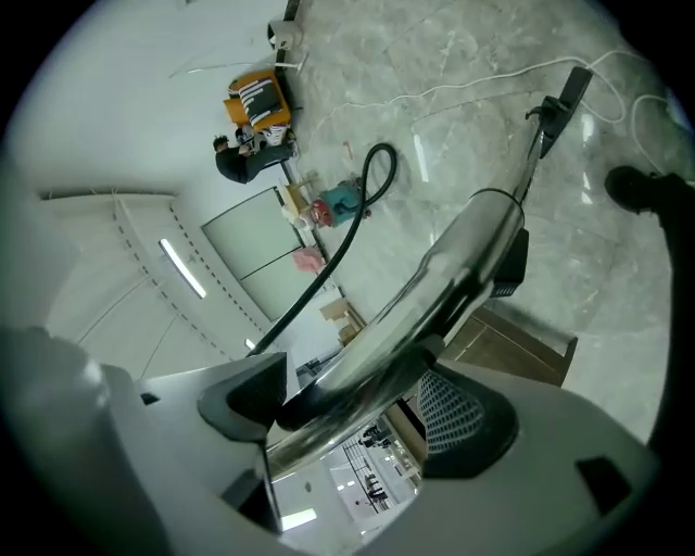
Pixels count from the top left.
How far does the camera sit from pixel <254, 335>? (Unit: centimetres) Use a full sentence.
Pixel <254, 335> appears at a camera distance of 409.1 centimetres.
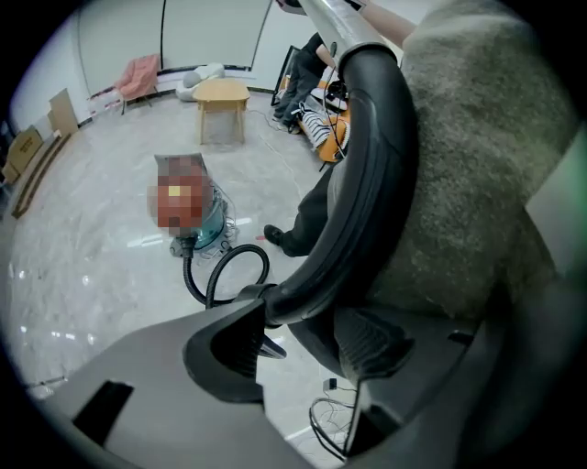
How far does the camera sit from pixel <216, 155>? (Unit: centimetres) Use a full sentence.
Pixel <216, 155> appears at a camera distance of 104.6 centimetres.
